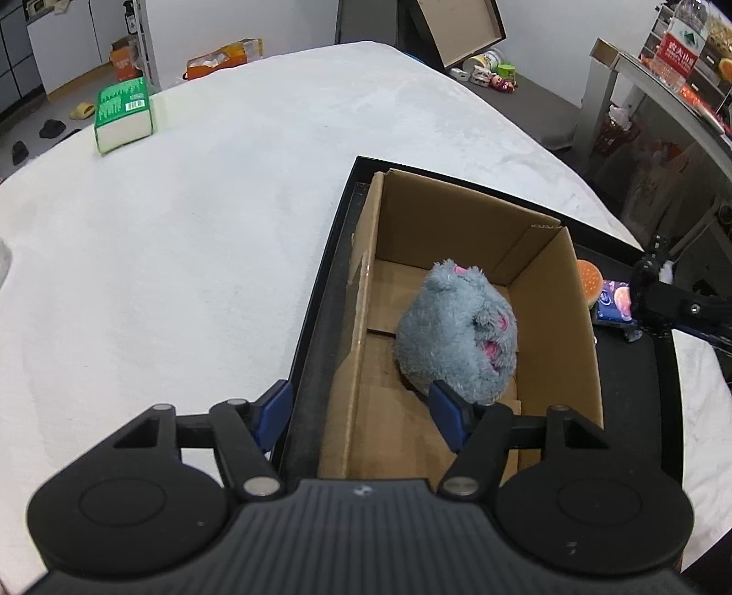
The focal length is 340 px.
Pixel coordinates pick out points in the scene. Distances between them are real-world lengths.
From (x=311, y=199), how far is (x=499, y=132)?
1.083 ft

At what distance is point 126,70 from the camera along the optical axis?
1209 mm

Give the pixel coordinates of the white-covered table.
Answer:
(206, 252)

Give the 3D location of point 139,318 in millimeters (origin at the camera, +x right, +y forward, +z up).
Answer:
(-190, 249, -12)

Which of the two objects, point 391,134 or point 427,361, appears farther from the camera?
point 391,134

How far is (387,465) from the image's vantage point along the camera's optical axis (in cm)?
21.0

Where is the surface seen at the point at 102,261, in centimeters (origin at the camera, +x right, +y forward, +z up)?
(-26.6, 27.5, 4.5)

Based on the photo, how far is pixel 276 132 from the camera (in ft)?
1.289

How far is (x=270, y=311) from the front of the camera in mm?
265

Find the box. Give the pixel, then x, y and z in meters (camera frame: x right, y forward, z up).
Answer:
[540,256], at (0.144, 0.243, 0.039)

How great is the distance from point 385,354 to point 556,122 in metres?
0.703

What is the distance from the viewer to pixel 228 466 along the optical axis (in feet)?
0.214

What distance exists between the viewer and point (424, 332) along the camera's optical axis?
20.6 cm

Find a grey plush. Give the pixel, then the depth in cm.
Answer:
(457, 329), 19.4 cm

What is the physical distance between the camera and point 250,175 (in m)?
0.347

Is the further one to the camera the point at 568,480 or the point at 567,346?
the point at 567,346

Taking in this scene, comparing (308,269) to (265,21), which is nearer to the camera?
(308,269)

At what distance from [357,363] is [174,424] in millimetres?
85

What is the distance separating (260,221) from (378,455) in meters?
0.234

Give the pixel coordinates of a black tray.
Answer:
[320,297]

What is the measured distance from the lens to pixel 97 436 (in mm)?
193
